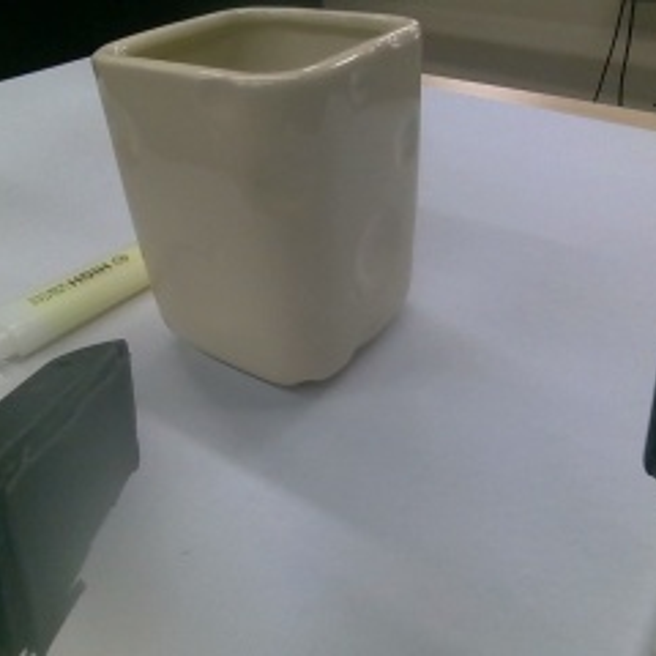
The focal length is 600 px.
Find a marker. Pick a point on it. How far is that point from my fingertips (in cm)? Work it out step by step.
Where the fingertips would meet: at (382, 361), depth ≈ 11.2 cm
Marker: at (23, 323), depth ≈ 22.7 cm
Forward = object depth − fingertip depth = 22.7 − 11.2 = 11.5 cm
Right of the fingertips ≈ -12.8 cm
Down from the fingertips ≈ -0.8 cm
Straight-line distance = √(forward² + right² + down²) = √(11.5² + (-12.8)² + (-0.8)²) = 17.2 cm
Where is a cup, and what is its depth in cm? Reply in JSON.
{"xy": [261, 99], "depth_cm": 14.4}
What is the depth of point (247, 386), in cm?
21.4
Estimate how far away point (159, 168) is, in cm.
17.2
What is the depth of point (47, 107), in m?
0.47
